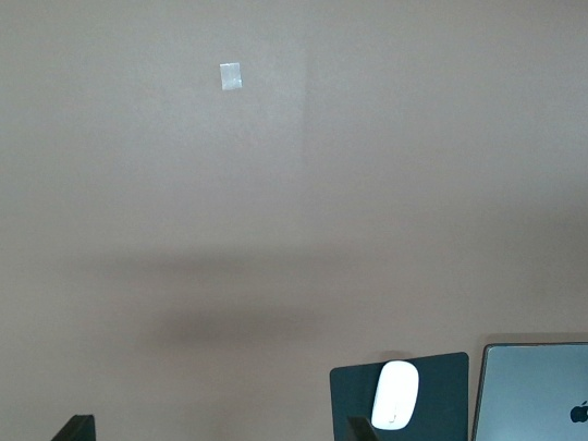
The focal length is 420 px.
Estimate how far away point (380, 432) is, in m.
0.643
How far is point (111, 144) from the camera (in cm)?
53.2
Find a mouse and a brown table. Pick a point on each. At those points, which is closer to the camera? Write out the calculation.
Mouse: pixel (394, 395), depth ≈ 61.2 cm
Brown table: pixel (112, 217), depth ≈ 55.5 cm
Comparison: 55.5 < 61.2
Closer to the camera: brown table
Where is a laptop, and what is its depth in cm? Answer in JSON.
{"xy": [533, 406], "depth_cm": 63.0}
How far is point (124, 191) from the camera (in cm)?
54.7
